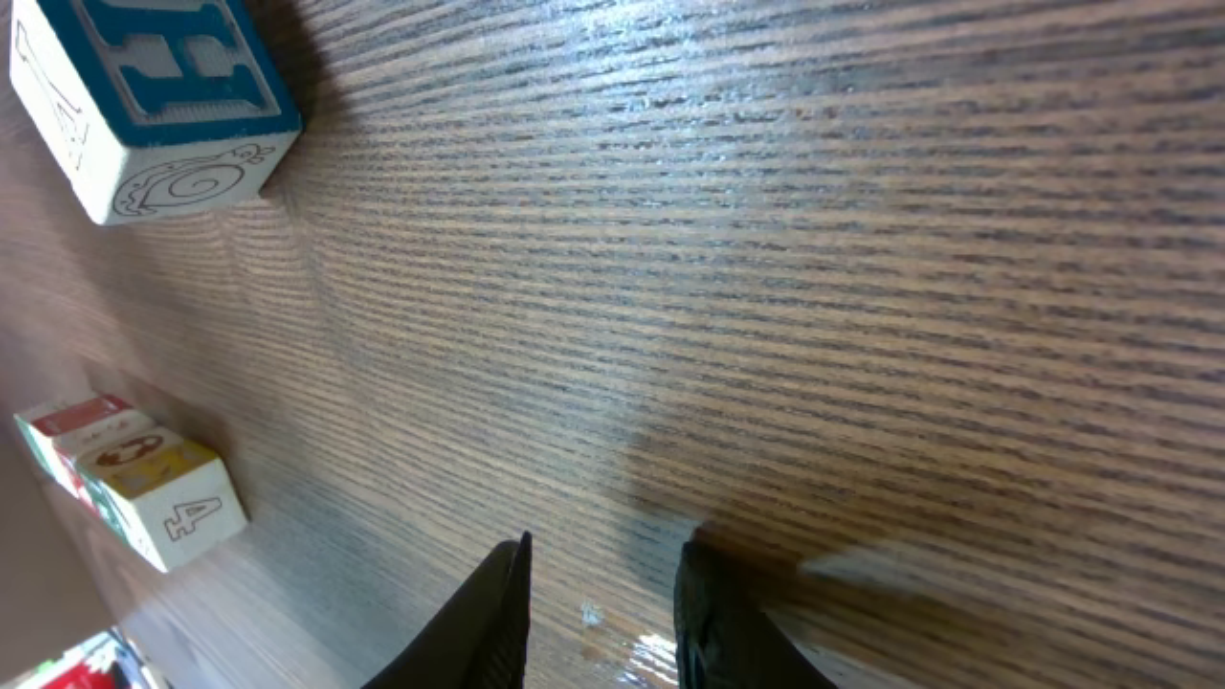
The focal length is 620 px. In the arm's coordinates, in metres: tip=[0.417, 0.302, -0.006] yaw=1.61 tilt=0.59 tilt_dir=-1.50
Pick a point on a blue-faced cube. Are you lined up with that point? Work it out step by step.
Blue-faced cube: at (146, 83)
Where the gripper would land: (636, 535)
Error right in the image ≈ -0.076 m
Error up in the image ≈ 0.068 m
Image right, in the arm's axes = (cos(yaw), sin(yaw)) = (cos(1.61), sin(1.61)) = (-0.039, 0.999)
Image up, in the arm's axes = (-sin(yaw), cos(yaw)) = (-0.999, -0.039)
Move = error right × image right + error up × image up = -0.076 × (-0.039, 0.999) + 0.068 × (-0.999, -0.039) = (-0.065, -0.079) m
New position = tip + move = (0.417, 0.302) + (-0.065, -0.079) = (0.352, 0.223) m
Distance to move = √((-0.065)² + (-0.079)²) = 0.102 m
Lined up (within 0.02 m)? 0.102 ≥ 0.02, so no
